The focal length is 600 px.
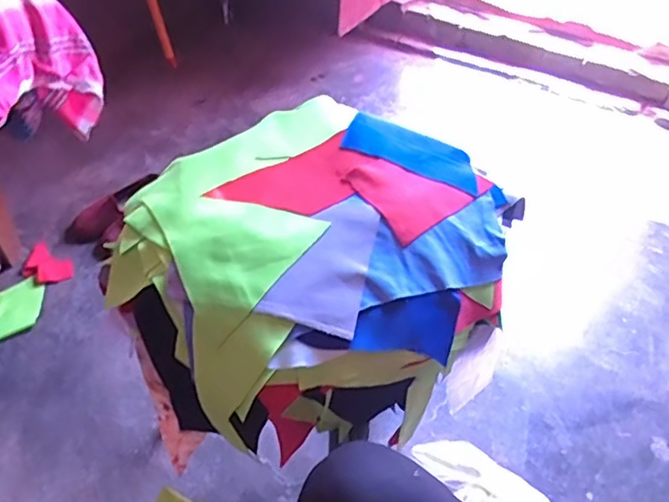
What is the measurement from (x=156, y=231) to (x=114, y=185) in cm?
89.1

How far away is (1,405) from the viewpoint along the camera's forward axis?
3.043 feet

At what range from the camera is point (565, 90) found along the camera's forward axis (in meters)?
1.787

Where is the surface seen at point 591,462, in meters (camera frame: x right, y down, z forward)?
(0.399, 0.328, 0.934)

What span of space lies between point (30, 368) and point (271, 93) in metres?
0.960

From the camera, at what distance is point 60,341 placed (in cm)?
100.5

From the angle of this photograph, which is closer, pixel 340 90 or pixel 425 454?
pixel 425 454

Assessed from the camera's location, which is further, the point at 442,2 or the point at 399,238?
the point at 442,2

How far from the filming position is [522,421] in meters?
0.980

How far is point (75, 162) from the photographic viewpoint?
1.350 meters

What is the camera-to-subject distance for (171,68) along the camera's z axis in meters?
1.613

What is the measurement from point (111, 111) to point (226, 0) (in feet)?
2.247

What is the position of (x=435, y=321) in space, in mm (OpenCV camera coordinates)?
(93, 64, 551)

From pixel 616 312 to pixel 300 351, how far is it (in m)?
0.872

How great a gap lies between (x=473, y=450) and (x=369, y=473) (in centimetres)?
48.4

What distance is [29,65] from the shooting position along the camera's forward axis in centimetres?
87.6

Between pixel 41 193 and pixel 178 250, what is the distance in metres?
0.879

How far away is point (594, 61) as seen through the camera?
178.5 centimetres

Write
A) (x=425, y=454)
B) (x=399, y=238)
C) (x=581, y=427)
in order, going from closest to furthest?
(x=399, y=238) < (x=425, y=454) < (x=581, y=427)

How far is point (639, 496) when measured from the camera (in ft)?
2.938

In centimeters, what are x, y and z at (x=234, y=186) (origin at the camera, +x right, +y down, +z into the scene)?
(-9.5, -6.1, 57.3)

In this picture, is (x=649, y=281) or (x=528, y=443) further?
(x=649, y=281)

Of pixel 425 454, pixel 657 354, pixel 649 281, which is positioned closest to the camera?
pixel 425 454
